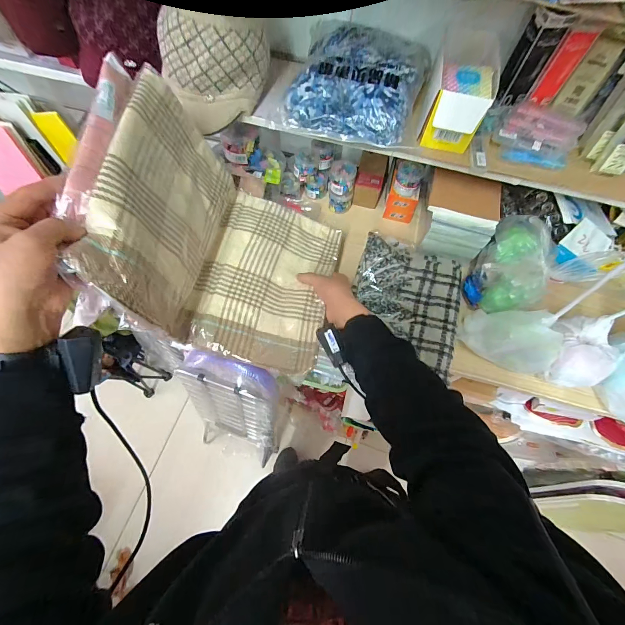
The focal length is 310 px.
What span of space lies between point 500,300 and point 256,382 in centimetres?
58.6

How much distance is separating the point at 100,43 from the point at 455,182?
28.14 inches

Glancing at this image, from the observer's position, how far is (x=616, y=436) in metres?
0.77

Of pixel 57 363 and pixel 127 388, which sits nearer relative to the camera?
pixel 57 363

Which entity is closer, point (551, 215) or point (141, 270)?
point (141, 270)

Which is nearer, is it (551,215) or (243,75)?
(243,75)

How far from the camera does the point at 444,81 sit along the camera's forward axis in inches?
19.98

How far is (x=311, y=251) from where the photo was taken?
2.190 ft

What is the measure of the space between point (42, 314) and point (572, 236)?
0.86m

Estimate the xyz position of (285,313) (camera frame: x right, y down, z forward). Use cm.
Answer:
(-5.2, 0.2, 58.8)

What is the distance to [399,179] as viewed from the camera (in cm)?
70.8

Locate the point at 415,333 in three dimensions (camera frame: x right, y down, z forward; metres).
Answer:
(0.204, 0.041, 0.614)

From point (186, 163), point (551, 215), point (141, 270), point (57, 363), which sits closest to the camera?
point (57, 363)

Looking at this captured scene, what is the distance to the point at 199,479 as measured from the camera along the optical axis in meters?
1.47

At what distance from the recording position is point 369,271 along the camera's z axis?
26.07 inches

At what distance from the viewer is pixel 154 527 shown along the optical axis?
4.346ft

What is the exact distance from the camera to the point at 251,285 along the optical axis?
1.944 feet

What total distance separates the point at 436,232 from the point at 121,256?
598mm

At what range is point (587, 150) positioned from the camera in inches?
22.69

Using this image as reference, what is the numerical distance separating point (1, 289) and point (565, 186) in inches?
33.94

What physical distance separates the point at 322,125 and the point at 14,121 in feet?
2.51

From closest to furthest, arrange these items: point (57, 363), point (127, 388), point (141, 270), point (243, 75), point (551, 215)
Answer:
point (57, 363), point (141, 270), point (243, 75), point (551, 215), point (127, 388)

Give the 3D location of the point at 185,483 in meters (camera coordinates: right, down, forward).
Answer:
(-0.593, 0.796, 1.437)
